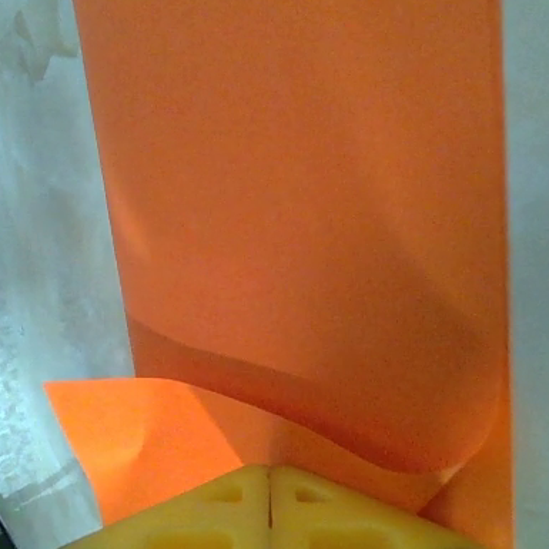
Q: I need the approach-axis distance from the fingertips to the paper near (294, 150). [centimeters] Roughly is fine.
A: Something like 1 cm.
